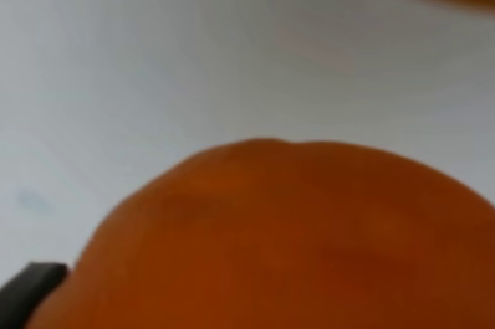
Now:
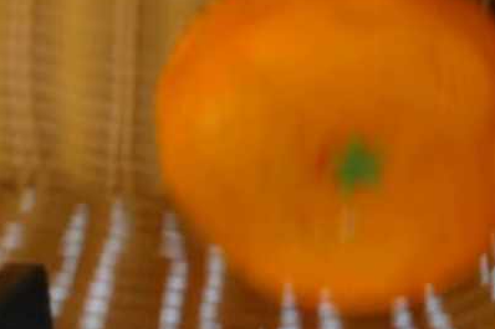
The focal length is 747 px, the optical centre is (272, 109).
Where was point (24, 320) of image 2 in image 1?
on the gripper
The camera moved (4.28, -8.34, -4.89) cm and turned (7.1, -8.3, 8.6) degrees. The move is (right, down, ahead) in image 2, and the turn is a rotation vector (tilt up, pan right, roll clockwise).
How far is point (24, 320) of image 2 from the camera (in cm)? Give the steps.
Same point in image 1: it moves with the camera, so can't triangulate
Depth ≈ 10.8 cm
